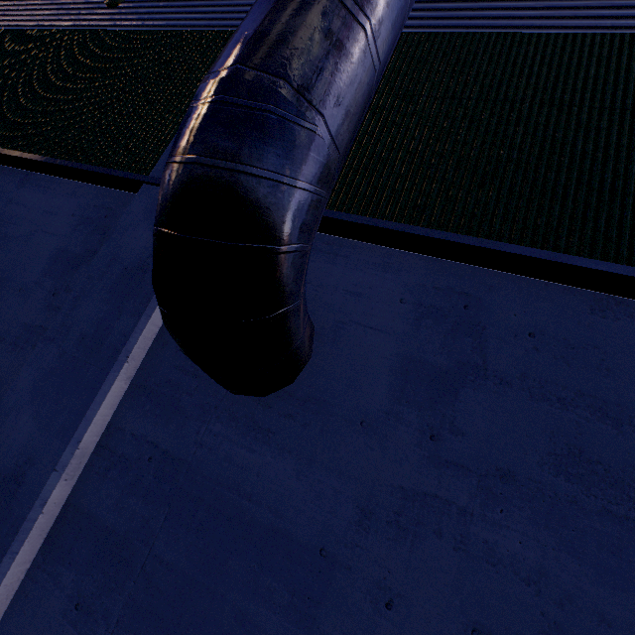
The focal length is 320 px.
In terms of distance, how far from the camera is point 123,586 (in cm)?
228

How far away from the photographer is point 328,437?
2.38m

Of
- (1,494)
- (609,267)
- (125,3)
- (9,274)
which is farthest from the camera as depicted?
(125,3)

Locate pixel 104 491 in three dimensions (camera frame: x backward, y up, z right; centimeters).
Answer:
(-255, -140, -171)

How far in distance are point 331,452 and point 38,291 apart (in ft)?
11.9

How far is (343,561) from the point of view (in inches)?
82.1

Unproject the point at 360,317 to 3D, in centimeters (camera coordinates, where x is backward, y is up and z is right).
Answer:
(-267, 0, 36)

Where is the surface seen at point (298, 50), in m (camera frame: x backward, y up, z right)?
(-1.71, 1.44, -0.10)

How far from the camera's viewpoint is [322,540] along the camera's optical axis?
2.15 m

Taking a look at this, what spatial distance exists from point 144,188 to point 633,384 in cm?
461

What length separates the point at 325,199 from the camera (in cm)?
207

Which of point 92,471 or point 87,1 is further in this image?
point 87,1

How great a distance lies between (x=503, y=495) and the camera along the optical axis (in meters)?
2.05

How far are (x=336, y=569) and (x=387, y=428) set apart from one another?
3.12 feet

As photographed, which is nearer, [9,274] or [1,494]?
[1,494]

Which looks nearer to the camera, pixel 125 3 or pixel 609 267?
pixel 609 267

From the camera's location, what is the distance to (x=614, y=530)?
1.89 metres

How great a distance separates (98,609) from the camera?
2.26m

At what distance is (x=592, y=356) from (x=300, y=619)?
2.64m

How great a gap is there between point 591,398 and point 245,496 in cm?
252

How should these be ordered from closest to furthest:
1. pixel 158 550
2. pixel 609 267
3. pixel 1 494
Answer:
pixel 609 267
pixel 158 550
pixel 1 494

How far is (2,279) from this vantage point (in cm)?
367

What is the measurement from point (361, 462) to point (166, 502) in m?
1.53
